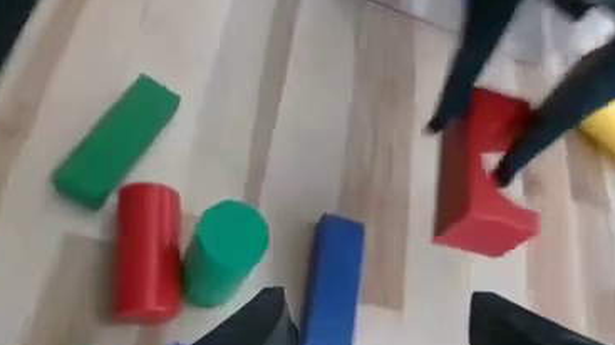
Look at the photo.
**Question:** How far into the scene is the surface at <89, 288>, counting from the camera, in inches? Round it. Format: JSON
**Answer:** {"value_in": 10}

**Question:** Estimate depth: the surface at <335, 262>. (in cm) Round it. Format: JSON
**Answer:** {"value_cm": 28}

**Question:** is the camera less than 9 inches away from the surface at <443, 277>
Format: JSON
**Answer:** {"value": false}

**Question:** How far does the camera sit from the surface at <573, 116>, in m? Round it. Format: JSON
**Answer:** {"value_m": 0.20}

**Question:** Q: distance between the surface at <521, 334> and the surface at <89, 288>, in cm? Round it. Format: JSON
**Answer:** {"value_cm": 22}

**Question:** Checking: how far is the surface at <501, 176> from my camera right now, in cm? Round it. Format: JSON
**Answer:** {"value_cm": 21}

